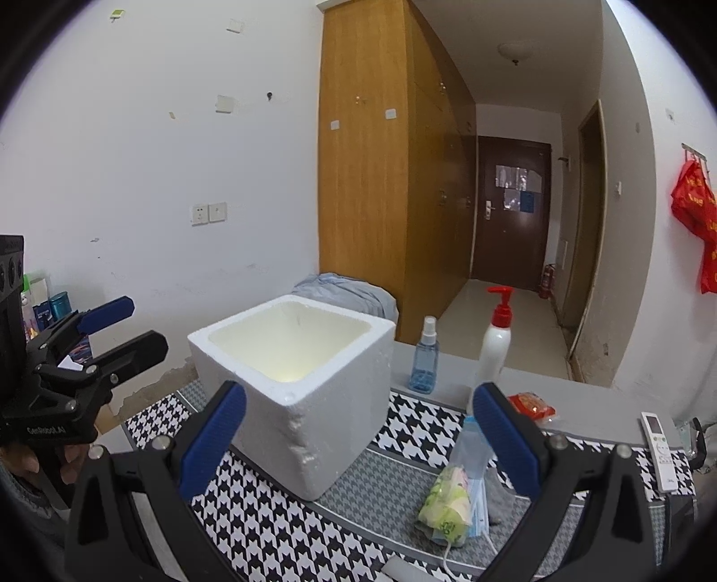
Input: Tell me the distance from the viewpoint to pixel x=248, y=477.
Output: 0.267 m
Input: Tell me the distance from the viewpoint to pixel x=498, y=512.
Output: 0.200 m
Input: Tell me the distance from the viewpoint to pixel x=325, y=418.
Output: 0.223 m
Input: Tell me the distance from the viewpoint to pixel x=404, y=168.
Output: 1.272 m
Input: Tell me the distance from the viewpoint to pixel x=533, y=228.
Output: 2.990 m
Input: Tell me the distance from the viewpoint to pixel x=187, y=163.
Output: 0.859 m
